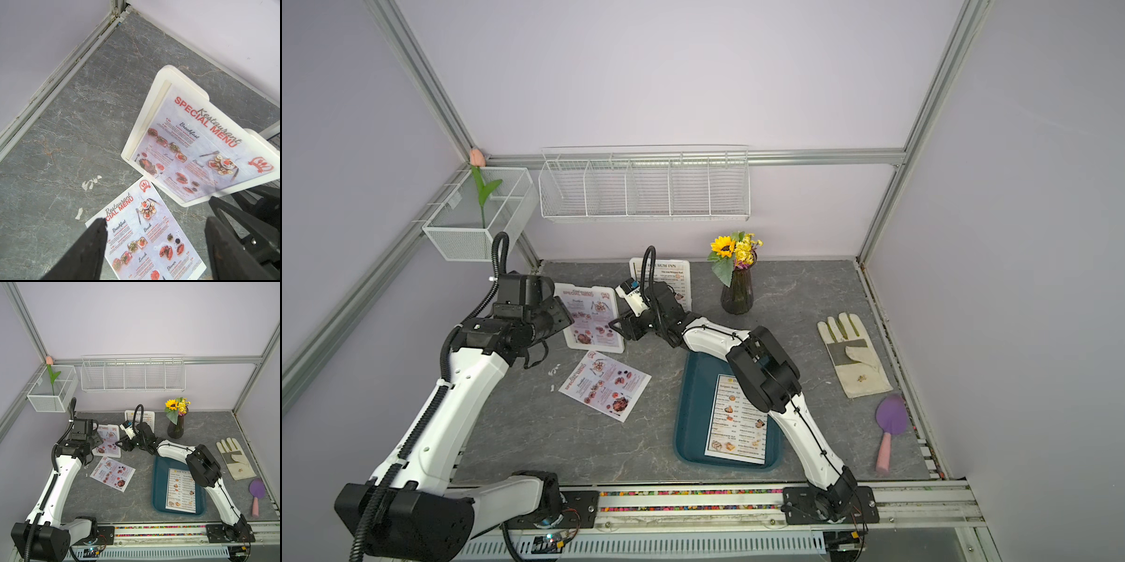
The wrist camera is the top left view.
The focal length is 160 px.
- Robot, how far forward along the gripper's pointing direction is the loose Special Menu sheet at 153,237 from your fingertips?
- 5.1 in.
